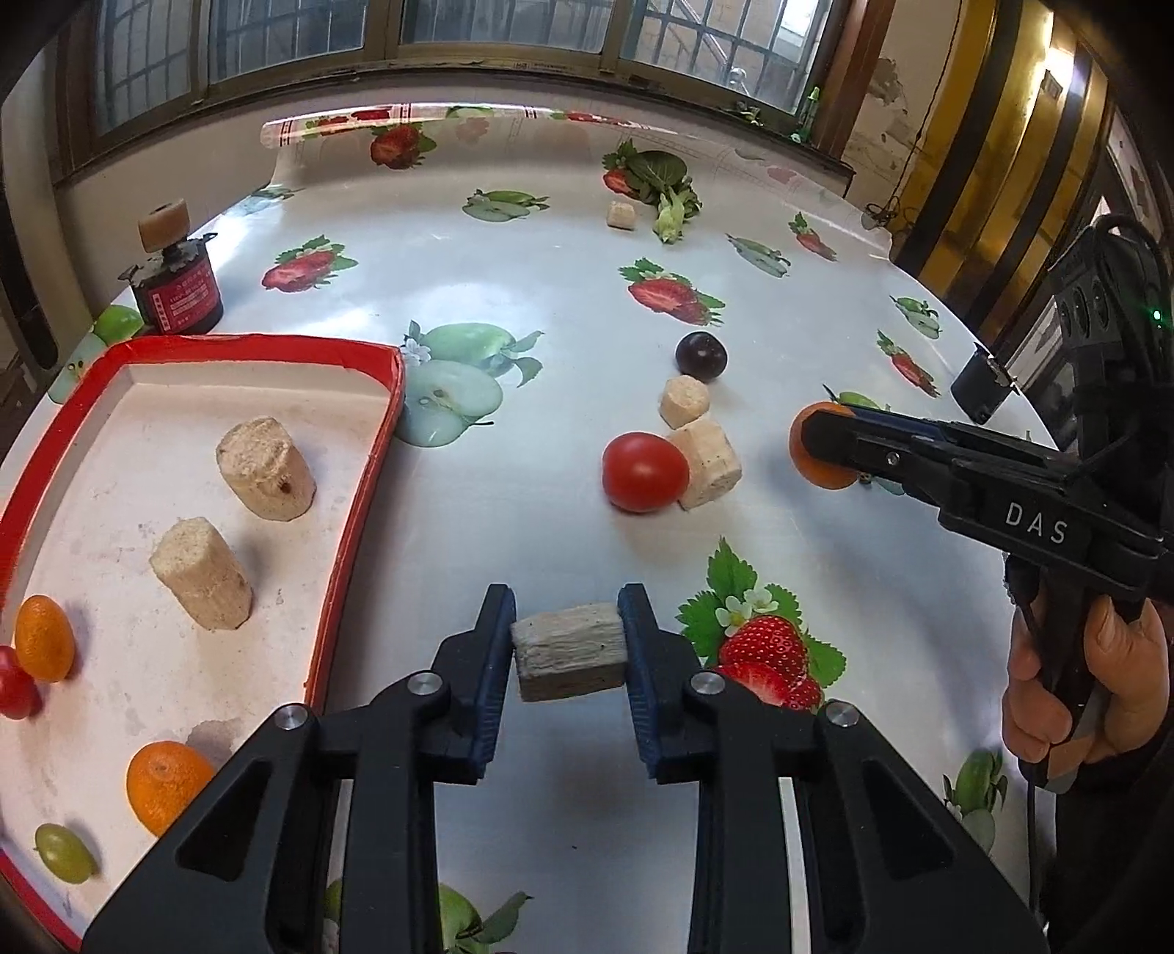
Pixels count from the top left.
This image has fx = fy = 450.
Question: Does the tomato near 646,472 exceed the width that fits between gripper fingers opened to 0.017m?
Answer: yes

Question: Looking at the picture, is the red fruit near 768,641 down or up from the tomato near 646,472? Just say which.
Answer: down

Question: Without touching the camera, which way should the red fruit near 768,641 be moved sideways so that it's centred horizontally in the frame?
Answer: left

